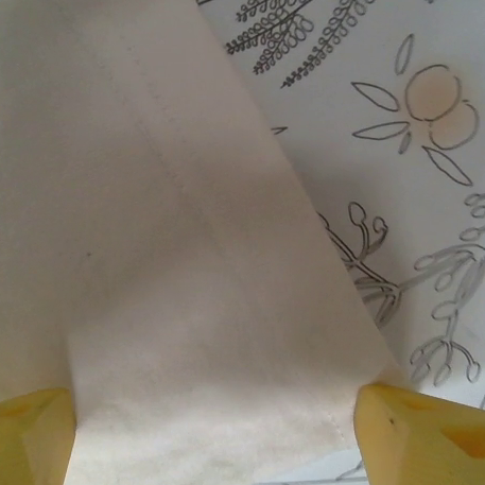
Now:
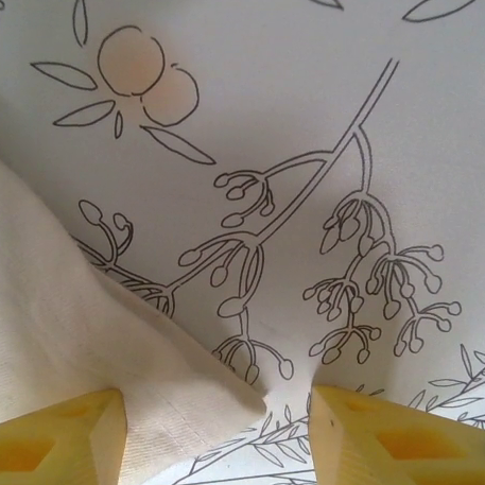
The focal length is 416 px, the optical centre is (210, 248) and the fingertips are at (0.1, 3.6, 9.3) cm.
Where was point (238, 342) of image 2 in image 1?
[440, 342]
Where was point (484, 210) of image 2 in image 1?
out of view
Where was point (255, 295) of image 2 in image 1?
[467, 302]
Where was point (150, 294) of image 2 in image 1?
[381, 292]
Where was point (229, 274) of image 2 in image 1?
[453, 280]
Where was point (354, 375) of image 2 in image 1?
out of view
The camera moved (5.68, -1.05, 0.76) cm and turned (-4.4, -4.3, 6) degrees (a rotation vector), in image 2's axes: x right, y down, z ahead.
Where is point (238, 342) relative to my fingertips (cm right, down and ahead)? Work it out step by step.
Match in image 1: (440, 342)
Lens distortion: small
Without the rotation = (440, 342) rotated by (4.4, 4.3, -6) degrees = (487, 286)
Parallax in x = 487 - 238 = 249 px
Pixels from centre = 487 - 210 = 277 px
Depth = (focal length * move right - pixels from centre * move ahead) / parallax = (416 * 5.68 - 277 * 0.76) / 249 = (2362.88 - 210.52) / 249 = 2152.36 / 249 = 8.6 cm
Right of the camera = (x - centre x) * depth / focal length = (238 - 210) * 8.6 / 416 = 0.6 cm
Down from the camera = (y - centre y) * depth / focal length = (342 - 248) * 8.6 / 416 = 1.9 cm
From the fingertips = (right, down, depth) - fingertips = (0.6, 1.9, 8.6) - (0.1, 3.6, 9.3) = (0.5, -1.7, -0.7) cm
Between the fingers? maybe
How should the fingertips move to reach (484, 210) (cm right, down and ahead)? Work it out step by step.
Match in image 1: out of view, so can't triangulate
Depth by eye ~ 7.3 cm
Right of the camera = (x - centre x) * depth / focal length = (484 - 210) * 7.3 / 416 = 4.8 cm
Down from the camera = (y - centre y) * depth / focal length = (210 - 248) * 7.3 / 416 = -0.7 cm
From the fingertips = (right, down, depth) - fingertips = (4.8, -0.7, 7.3) - (0.1, 3.6, 9.3) = (4.7, -4.3, -2.0) cm
Between the fingers? no
